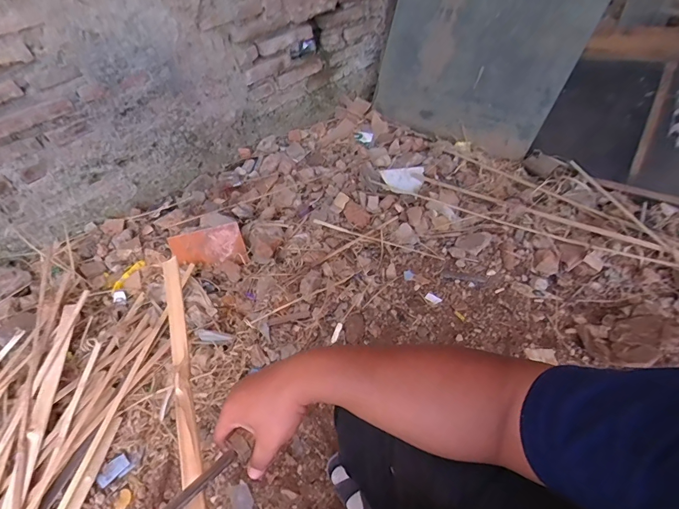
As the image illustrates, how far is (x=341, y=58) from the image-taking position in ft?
5.197

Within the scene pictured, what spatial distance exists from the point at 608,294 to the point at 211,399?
3.422ft

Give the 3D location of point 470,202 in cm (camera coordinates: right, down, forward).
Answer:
(43.0, -16.9, 124.6)

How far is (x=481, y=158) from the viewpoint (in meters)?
1.369

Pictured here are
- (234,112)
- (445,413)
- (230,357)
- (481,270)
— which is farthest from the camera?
(234,112)

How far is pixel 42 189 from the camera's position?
3.651 ft

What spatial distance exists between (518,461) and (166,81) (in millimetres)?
1289

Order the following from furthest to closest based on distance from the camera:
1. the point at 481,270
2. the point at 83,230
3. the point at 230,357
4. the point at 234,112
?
the point at 234,112 → the point at 83,230 → the point at 481,270 → the point at 230,357

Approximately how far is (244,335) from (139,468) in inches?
13.59

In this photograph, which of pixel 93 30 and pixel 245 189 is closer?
pixel 93 30

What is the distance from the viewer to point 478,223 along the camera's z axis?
1.169m

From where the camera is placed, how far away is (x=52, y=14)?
0.928 metres

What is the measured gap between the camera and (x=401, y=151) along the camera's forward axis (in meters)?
1.461

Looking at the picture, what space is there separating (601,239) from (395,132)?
0.834m

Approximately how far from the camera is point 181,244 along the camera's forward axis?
3.527 ft

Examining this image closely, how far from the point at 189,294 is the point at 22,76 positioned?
690 millimetres

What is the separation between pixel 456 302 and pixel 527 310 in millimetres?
183

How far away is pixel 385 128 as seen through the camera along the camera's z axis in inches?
63.20

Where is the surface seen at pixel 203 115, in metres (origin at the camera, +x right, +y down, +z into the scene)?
(-0.462, -0.471, 1.292)

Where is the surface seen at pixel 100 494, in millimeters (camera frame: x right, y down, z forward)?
(-485, 487, 771)

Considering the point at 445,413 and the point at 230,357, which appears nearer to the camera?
the point at 445,413

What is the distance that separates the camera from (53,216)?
3.803 ft

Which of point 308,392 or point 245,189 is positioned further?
point 245,189
